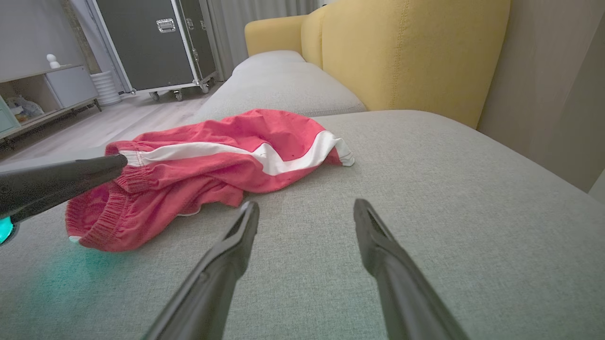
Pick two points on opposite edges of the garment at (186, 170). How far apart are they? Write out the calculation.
Real span: about 28.1 cm
Opposite edges: (65, 217), (315, 121)
Span in the image = sqrt((315 - 65)^2 + (217 - 121)^2) = 268 px
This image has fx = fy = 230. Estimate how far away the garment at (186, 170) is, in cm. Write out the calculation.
Distance from the camera = focal length * real span / span in the image = 230 * 28.1 / 268 = 24.1 cm
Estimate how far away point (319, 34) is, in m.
1.537
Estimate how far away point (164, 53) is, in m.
2.266
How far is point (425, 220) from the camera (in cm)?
22.1
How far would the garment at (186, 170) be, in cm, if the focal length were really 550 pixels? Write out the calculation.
Distance from the camera = focal length * real span / span in the image = 550 * 28.1 / 268 = 57.7 cm
